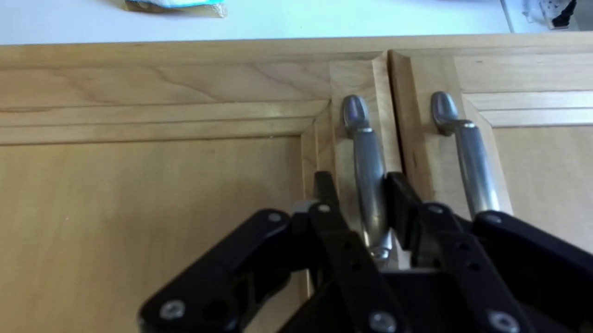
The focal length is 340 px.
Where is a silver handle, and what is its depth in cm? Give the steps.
Pixel: (369, 169)
Edges: (355, 179), (384, 174)
Size in pixels = sqrt((384 - 355)**2 + (179 - 174)**2) = 29 px
Actual size ~ 1.4 cm
Depth = focal length * actual size / size in pixels = 340 * 1.4 / 29 = 16.4 cm
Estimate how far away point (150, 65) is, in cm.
21.9
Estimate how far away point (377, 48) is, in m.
0.24
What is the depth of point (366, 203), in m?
0.17
